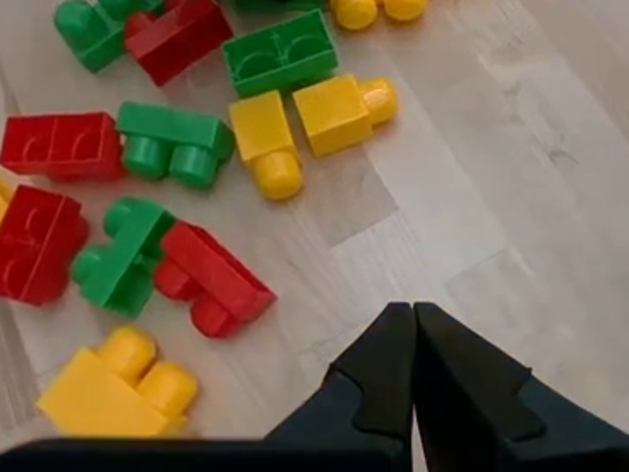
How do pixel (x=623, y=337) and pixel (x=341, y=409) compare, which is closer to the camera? Pixel (x=341, y=409).
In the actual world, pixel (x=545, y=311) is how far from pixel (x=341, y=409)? 26.7 cm.
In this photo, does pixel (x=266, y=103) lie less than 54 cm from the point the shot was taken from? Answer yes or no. Yes.
